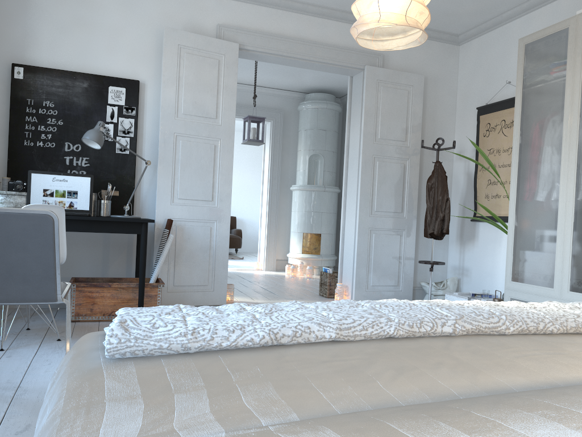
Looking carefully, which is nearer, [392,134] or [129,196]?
[129,196]

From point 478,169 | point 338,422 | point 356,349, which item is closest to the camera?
point 338,422

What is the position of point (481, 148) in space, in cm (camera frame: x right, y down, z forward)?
(187, -78, 493)

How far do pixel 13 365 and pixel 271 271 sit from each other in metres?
5.42

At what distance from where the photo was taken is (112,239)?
13.9ft

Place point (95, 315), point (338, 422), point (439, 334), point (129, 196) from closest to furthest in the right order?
point (338, 422) → point (439, 334) → point (95, 315) → point (129, 196)

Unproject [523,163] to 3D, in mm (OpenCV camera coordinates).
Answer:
(2786, -776, 6047)

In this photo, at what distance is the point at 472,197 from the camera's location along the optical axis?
5.08 m

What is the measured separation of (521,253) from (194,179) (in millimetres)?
3880

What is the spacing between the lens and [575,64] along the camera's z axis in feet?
10.3

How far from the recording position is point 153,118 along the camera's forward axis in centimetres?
432

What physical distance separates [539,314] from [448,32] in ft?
15.2

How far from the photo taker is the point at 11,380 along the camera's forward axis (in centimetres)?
233

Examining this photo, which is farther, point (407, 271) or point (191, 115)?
point (407, 271)

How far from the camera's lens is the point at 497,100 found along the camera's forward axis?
480cm

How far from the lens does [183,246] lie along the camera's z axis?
430cm

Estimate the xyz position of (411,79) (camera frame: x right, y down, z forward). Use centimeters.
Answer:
(122, -149, 508)

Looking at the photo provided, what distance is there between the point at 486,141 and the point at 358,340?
433 centimetres

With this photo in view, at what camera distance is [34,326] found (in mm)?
3401

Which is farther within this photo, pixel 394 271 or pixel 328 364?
pixel 394 271

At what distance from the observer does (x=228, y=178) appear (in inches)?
176

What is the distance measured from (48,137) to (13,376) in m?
2.24

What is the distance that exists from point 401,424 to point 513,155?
346 cm
